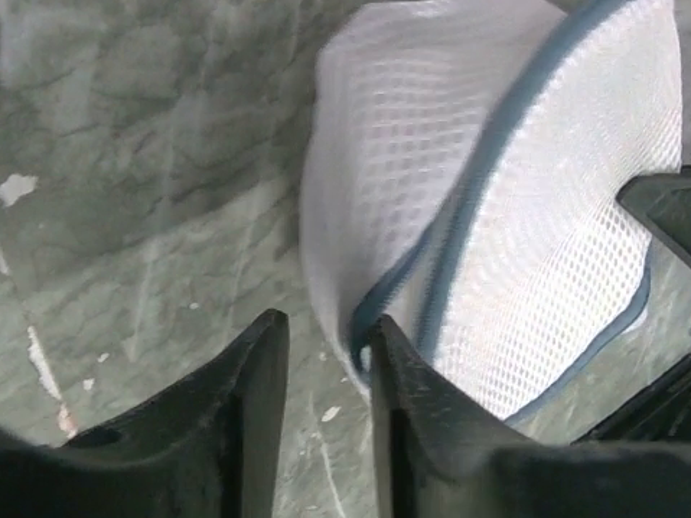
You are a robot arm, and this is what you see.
Of the point at column 238, row 240 and the point at column 377, row 93, the more remote from the camera is the point at column 238, row 240.
Of the point at column 564, row 38 and the point at column 232, row 186, the more remote from the camera is the point at column 232, row 186.
The distance from the camera to the point at column 172, row 233 comes out to 173 mm.
